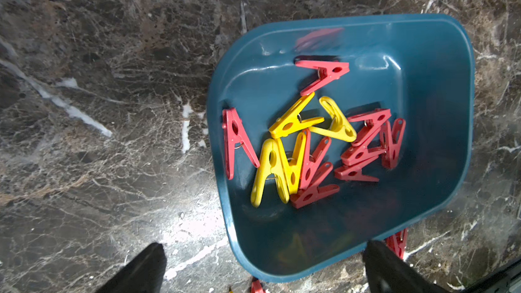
whats the distance gripper tips -> the shallow teal plastic storage box at (x=437, y=20) -> 21.2 cm
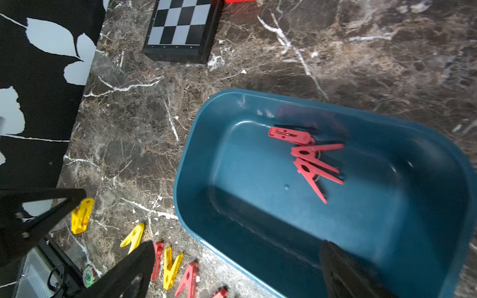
whats the distance gripper tips -> the storage box at (x=190, y=160) -> 13.9 cm
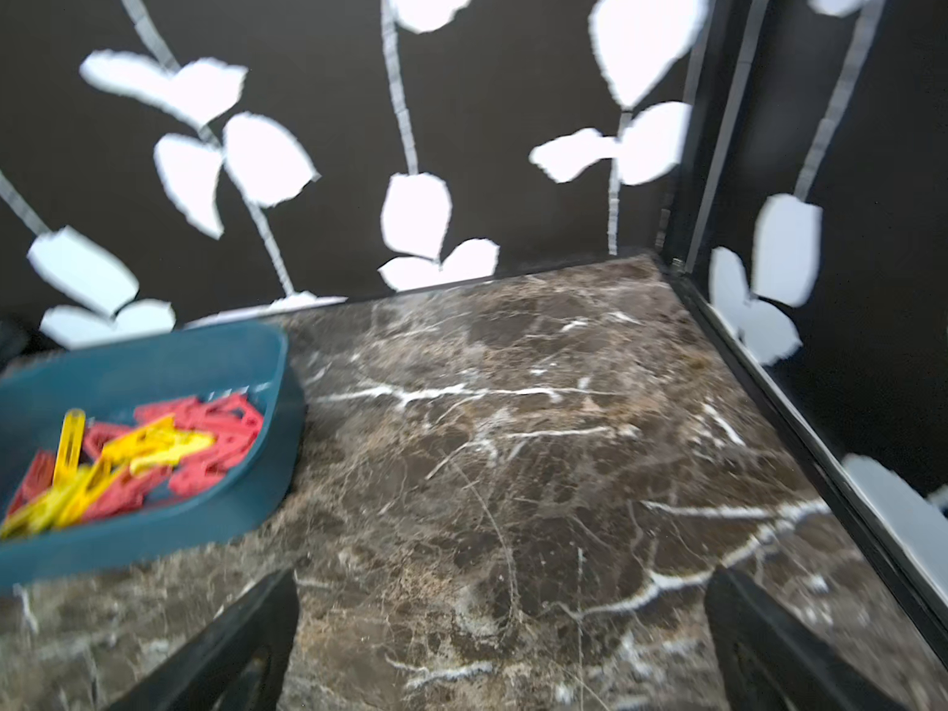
whats the distance gripper tips -> the box at (x=105, y=549) -> 30.9 cm
